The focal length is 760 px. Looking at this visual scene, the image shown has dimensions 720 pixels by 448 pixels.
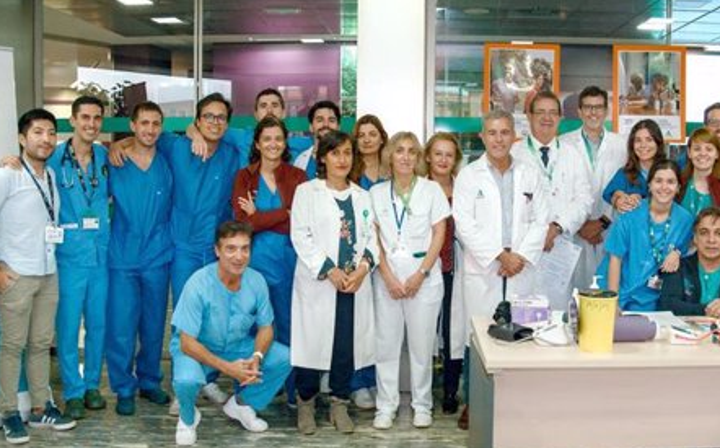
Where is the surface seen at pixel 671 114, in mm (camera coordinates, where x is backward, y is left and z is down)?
(-6242, -2648, -928)

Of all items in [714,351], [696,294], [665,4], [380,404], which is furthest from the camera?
[665,4]

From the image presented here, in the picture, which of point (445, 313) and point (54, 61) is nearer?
point (445, 313)

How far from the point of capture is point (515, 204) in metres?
3.83

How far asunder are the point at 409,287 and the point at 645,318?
130 cm

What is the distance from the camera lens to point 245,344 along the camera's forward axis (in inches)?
153

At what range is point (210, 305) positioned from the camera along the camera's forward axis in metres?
3.75

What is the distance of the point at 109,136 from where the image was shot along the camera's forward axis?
6.81m

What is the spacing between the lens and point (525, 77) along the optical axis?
6.30 metres

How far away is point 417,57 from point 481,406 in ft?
11.5

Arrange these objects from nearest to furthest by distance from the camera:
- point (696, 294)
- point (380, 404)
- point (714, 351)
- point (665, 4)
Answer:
point (714, 351) < point (696, 294) < point (380, 404) < point (665, 4)

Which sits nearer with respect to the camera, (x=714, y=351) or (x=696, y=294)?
(x=714, y=351)

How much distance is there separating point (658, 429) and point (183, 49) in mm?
5296

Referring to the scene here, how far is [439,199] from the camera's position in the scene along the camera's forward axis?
3848 mm

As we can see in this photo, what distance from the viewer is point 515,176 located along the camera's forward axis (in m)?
3.86

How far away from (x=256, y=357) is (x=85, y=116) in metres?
1.52

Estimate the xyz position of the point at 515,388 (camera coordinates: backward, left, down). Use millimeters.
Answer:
(-2693, -563, 595)

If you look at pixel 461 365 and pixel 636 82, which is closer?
pixel 461 365

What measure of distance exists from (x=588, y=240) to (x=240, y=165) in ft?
6.79

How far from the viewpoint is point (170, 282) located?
4.41 metres

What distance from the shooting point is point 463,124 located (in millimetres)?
6236

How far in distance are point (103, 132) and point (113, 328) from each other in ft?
9.77

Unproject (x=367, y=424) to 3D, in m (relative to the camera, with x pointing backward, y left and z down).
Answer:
(-3.94, -0.04, 1.04)
